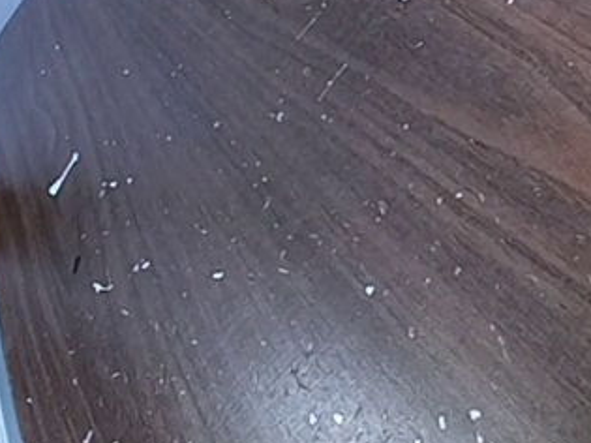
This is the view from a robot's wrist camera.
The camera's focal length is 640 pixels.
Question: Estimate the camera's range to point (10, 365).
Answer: 13.3 inches

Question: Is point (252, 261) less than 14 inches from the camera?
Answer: yep

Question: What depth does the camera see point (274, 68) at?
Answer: 10.8 inches

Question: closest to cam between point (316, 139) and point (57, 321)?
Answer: point (316, 139)

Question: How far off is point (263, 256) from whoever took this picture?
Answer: 9.3 inches

